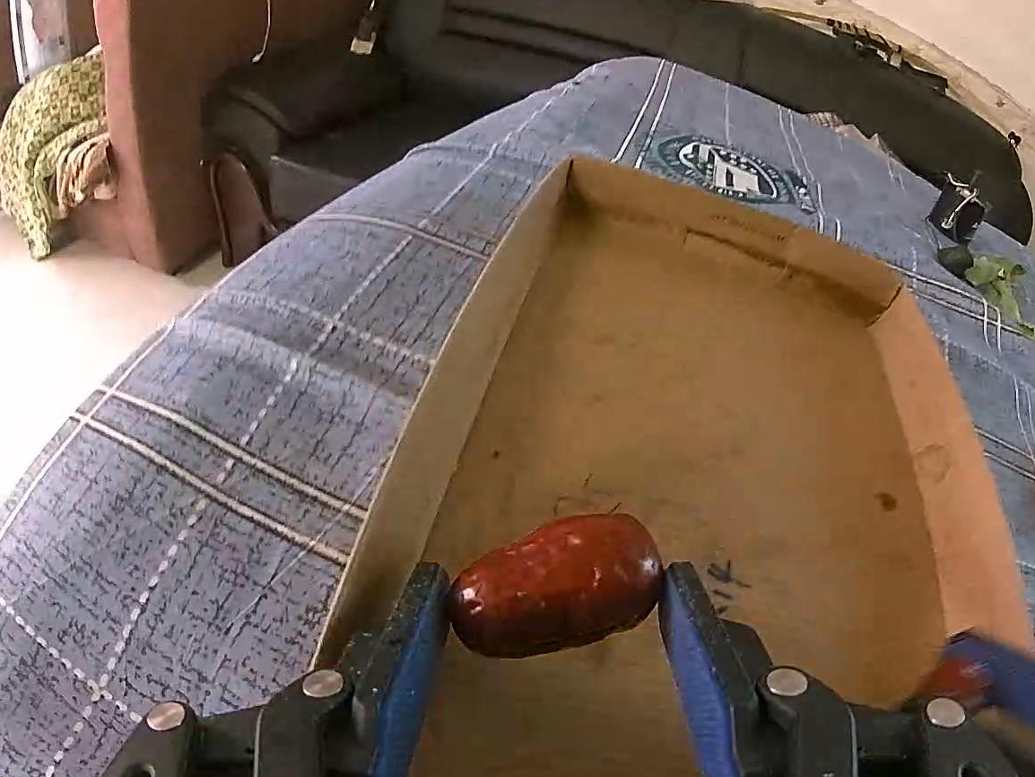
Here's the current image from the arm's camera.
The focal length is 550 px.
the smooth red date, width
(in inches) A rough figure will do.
~1 inch

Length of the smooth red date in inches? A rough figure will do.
~2 inches

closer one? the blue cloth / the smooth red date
the smooth red date

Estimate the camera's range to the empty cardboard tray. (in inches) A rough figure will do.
~10 inches

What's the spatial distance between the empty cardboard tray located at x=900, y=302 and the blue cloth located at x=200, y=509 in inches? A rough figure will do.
~14 inches

